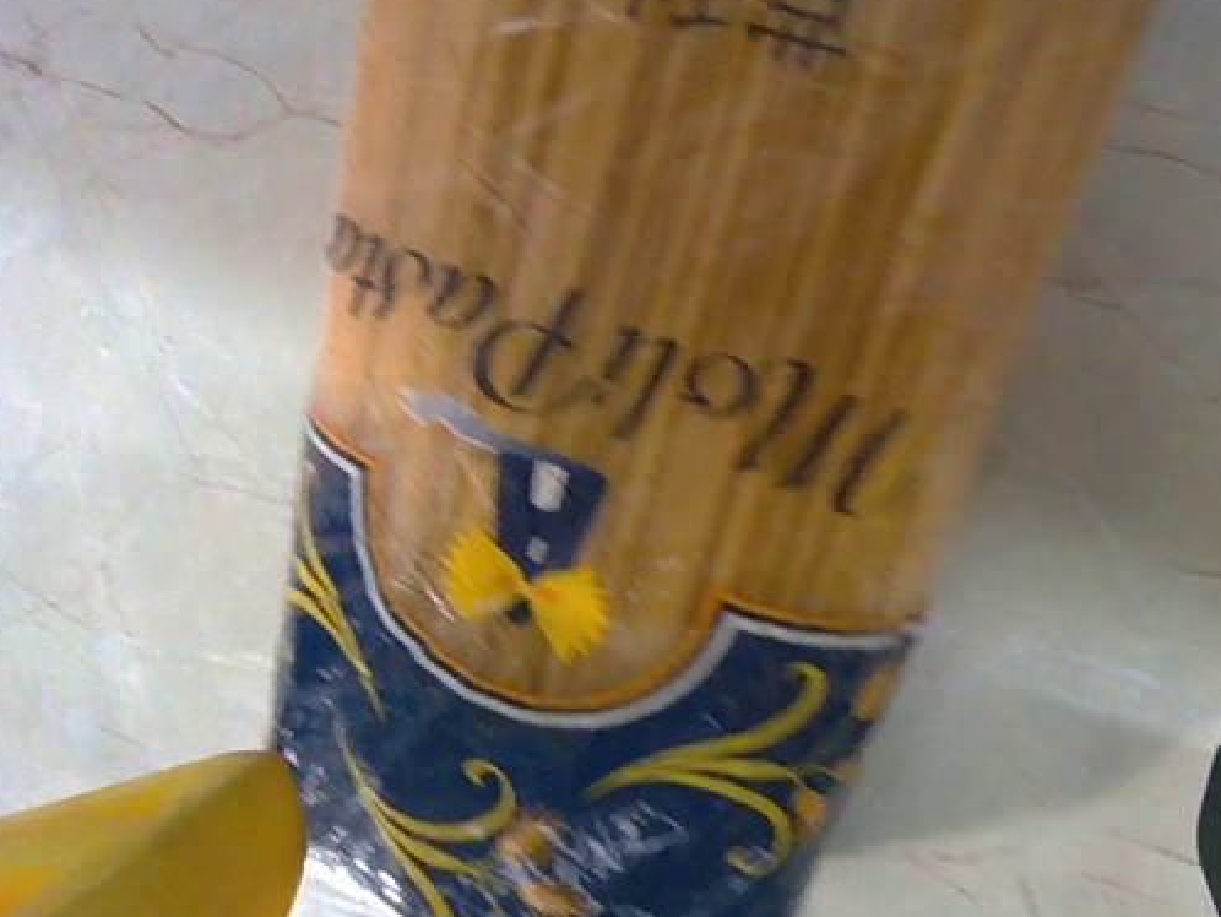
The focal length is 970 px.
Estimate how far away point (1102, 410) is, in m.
0.111
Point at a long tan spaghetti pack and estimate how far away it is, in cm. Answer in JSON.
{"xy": [699, 288], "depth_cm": 9.0}
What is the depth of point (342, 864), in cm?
12.2
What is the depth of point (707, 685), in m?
0.102
